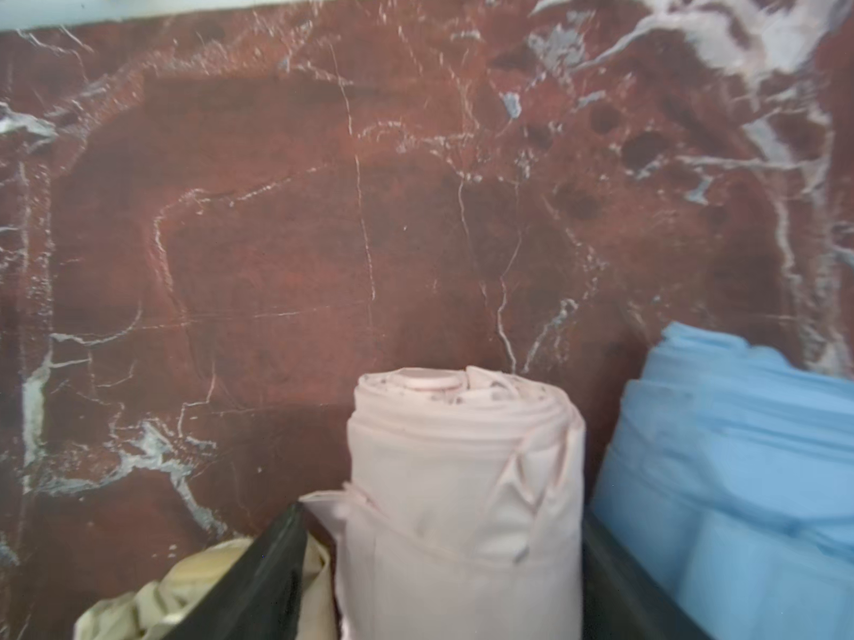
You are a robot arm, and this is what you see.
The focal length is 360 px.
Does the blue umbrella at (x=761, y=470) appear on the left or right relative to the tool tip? right
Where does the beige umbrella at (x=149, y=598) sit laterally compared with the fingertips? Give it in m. left by 0.079
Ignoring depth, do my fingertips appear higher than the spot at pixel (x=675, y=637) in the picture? yes
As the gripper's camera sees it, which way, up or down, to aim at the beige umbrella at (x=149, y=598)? down
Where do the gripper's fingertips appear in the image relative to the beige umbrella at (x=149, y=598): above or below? above
